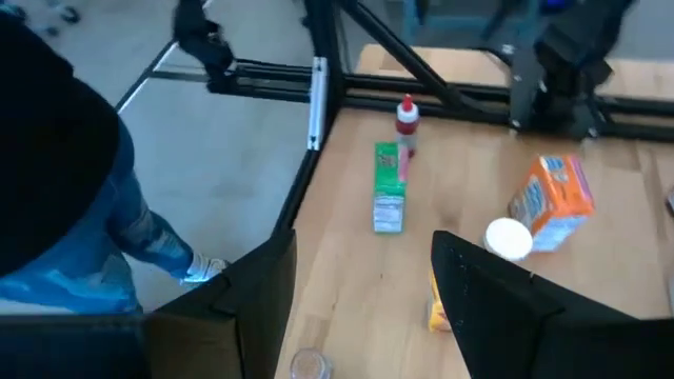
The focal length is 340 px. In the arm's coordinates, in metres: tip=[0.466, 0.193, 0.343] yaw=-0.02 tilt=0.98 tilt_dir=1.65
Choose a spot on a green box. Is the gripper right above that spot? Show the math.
Green box: pixel (389, 186)
Spot straight below the gripper: (393, 377)
Gap right in the picture ≈ 0.015 m
Gap up in the picture ≈ 0.178 m
Picture right, in the arm's axes = (cos(yaw), sin(yaw)) = (cos(-0.02), sin(-0.02)) = (1.000, -0.020)
Picture up, in the arm's axes = (-sin(yaw), cos(yaw)) = (0.020, 1.000)
Move = gap right × picture right + gap up × picture up = 0.015 × (1.000, -0.020) + 0.178 × (0.020, 1.000) = (0.019, 0.178) m
Goal = tip + move = (0.466, 0.193) + (0.019, 0.178) = (0.485, 0.371) m
Length of the move = √(0.019² + 0.178²) = 0.179 m
Lined up (within 0.02 m)? 0.179 ≥ 0.02, so no
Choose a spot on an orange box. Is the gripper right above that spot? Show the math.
Orange box: pixel (553, 202)
Spot straight below the gripper: (393, 377)
Gap right in the picture ≈ 0.184 m
Gap up in the picture ≈ 0.144 m
Picture right, in the arm's axes = (cos(yaw), sin(yaw)) = (cos(-0.02), sin(-0.02)) = (1.000, -0.020)
Picture up, in the arm's axes = (-sin(yaw), cos(yaw)) = (0.020, 1.000)
Move = gap right × picture right + gap up × picture up = 0.184 × (1.000, -0.020) + 0.144 × (0.020, 1.000) = (0.187, 0.140) m
Goal = tip + move = (0.466, 0.193) + (0.187, 0.140) = (0.653, 0.333) m
Length of the move = √(0.187² + 0.140²) = 0.234 m
Lined up (within 0.02 m)? 0.234 ≥ 0.02, so no
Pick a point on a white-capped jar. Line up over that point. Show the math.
White-capped jar: pixel (510, 237)
Spot straight below the gripper: (393, 377)
Gap right in the picture ≈ 0.135 m
Gap up in the picture ≈ 0.113 m
Picture right, in the arm's axes = (cos(yaw), sin(yaw)) = (cos(-0.02), sin(-0.02)) = (1.000, -0.020)
Picture up, in the arm's axes = (-sin(yaw), cos(yaw)) = (0.020, 1.000)
Move = gap right × picture right + gap up × picture up = 0.135 × (1.000, -0.020) + 0.113 × (0.020, 1.000) = (0.137, 0.110) m
Goal = tip + move = (0.466, 0.193) + (0.137, 0.110) = (0.603, 0.303) m
Length of the move = √(0.137² + 0.110²) = 0.176 m
Lined up already (within 0.02 m)? 0.176 ≥ 0.02, so no
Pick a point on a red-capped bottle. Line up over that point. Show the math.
Red-capped bottle: pixel (405, 116)
Spot straight below the gripper: (393, 377)
Gap right in the picture ≈ 0.052 m
Gap up in the picture ≈ 0.315 m
Picture right, in the arm's axes = (cos(yaw), sin(yaw)) = (cos(-0.02), sin(-0.02)) = (1.000, -0.020)
Picture up, in the arm's axes = (-sin(yaw), cos(yaw)) = (0.020, 1.000)
Move = gap right × picture right + gap up × picture up = 0.052 × (1.000, -0.020) + 0.315 × (0.020, 1.000) = (0.058, 0.314) m
Goal = tip + move = (0.466, 0.193) + (0.058, 0.314) = (0.524, 0.507) m
Length of the move = √(0.058² + 0.314²) = 0.319 m
Lined up already (within 0.02 m)? 0.319 ≥ 0.02, so no
